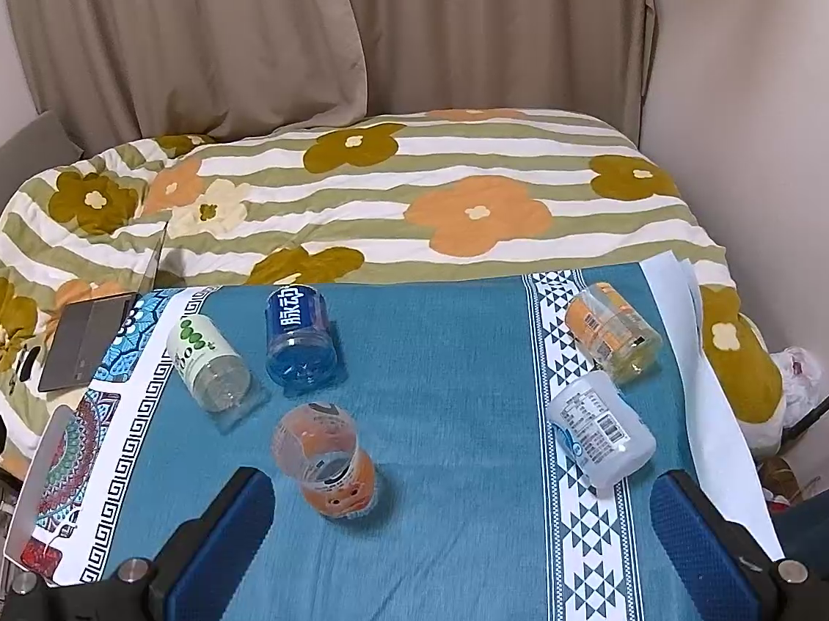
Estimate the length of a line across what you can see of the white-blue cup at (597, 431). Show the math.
True span ≈ 5.2 cm
Edge pixels: (572, 451), (630, 407)
Span in pixels = sqrt((630 - 572)^2 + (451 - 407)^2) = 73 px
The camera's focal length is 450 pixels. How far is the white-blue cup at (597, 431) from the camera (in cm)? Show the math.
Depth = focal length * true span / span in pixels = 450 * 5.2 / 73 = 32.1 cm
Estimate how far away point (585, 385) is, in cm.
32.4
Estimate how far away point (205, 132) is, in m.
1.35
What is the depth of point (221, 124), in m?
1.34
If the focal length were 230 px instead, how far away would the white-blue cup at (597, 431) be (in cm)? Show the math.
Depth = focal length * true span / span in pixels = 230 * 5.2 / 73 = 16.4 cm
